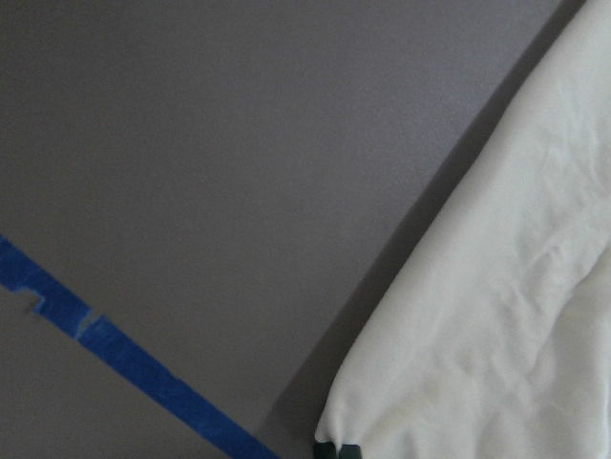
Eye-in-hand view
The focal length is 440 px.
Depth of the point at [208, 216] from the viewer (mm)?
approximately 143 millimetres

Estimate the distance between the camera and the point at [349, 283]. Report lengths in mm.
approximately 165 millimetres

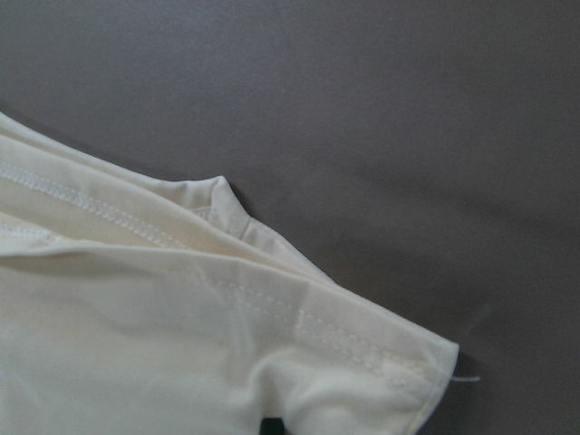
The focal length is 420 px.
Depth of the point at [432, 249] from the viewer (mm)?
approximately 148 millimetres

Estimate the distance between the camera and the point at [388, 286]. Report lengths in mm.
approximately 152 millimetres

